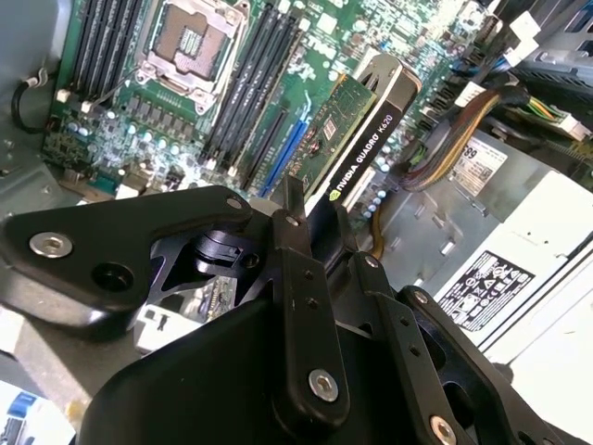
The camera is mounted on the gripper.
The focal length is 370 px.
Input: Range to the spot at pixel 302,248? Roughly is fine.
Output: In camera coordinates, the spot at pixel 302,248 has a depth of 11 centimetres.
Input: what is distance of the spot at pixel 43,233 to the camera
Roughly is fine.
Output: The range from the camera to the spot at pixel 43,233 is 7 centimetres.
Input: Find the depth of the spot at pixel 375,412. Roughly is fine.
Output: The z-distance from the camera to the spot at pixel 375,412 is 7 centimetres.
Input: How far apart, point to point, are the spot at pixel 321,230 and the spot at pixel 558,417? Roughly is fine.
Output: The actual distance between the spot at pixel 321,230 and the spot at pixel 558,417 is close to 74 centimetres.
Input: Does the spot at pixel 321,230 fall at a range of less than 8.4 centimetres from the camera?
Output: No.
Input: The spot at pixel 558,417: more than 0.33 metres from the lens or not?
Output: Yes.
